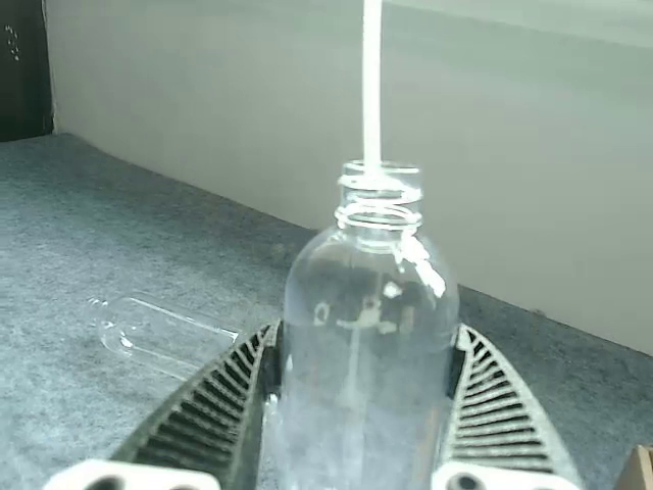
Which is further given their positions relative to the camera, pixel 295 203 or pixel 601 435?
pixel 295 203

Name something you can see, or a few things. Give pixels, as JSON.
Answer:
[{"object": "clear upright bottle", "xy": [367, 338]}]

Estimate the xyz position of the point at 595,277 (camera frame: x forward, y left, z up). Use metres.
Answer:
(0.415, -0.231, -0.028)

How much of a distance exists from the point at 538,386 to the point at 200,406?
0.324 meters

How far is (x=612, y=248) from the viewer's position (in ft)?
1.320

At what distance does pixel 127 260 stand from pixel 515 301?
36.8 cm

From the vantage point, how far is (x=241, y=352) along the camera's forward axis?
0.105 meters

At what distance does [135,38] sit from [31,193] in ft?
0.732

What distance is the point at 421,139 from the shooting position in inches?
17.55

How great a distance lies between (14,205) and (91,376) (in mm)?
290

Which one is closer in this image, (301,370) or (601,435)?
(301,370)

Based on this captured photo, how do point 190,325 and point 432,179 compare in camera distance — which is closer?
point 190,325

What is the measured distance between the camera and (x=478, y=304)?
0.442m

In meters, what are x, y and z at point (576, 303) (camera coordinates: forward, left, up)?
(0.429, -0.222, -0.054)

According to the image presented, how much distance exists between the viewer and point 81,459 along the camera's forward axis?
0.233 meters

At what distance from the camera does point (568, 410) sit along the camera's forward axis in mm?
329

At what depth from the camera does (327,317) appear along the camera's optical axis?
0.103m

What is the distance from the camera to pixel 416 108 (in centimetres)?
43.8
